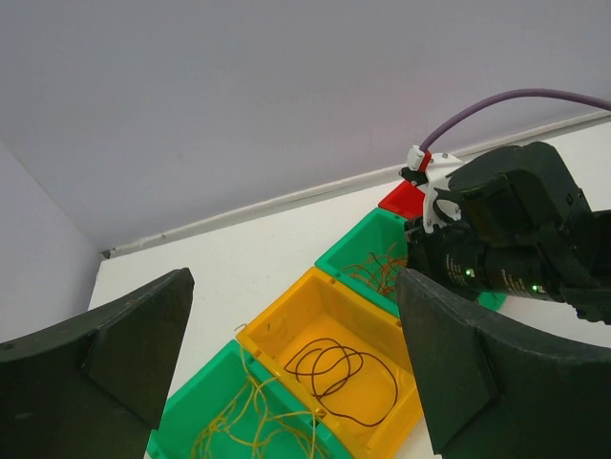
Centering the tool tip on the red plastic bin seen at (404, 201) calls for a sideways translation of 137 millimeters to the right.
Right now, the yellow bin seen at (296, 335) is 318 millimeters from the gripper tips.
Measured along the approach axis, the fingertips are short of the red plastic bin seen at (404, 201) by 271 millimeters.
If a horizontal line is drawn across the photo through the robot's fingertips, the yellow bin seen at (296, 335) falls below it.
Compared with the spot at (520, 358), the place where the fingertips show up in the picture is higher.
